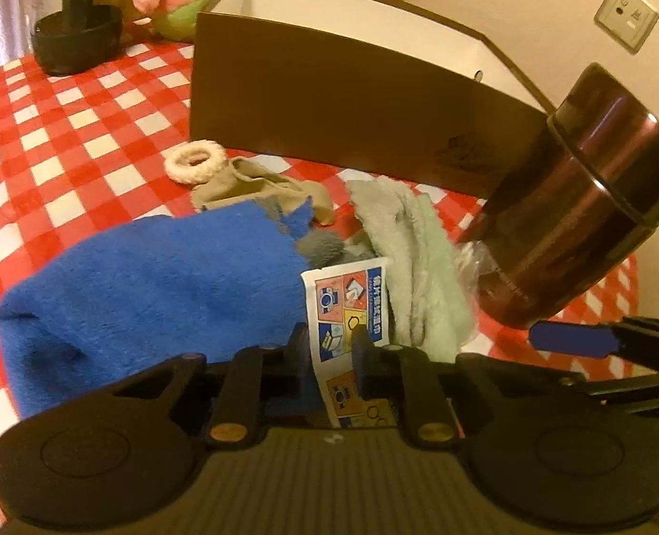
**Question:** What's the range from the camera to the printed packet near 343,296?
**Answer:** Looks like 15.3 cm.

**Question:** Camera-wise, the surface at 542,218 or the surface at 595,468, which is closer?
**Answer:** It's the surface at 595,468.

**Question:** Please estimate how far the printed packet near 343,296 lies from the surface at 380,373.
**Answer:** 6.1 cm

**Question:** How far back from the lens is the surface at 514,230?
**Answer:** That's 21.7 cm.

**Question:** Guess how far the surface at 408,274 is from the lens.
**Answer:** 17.3 cm, roughly.

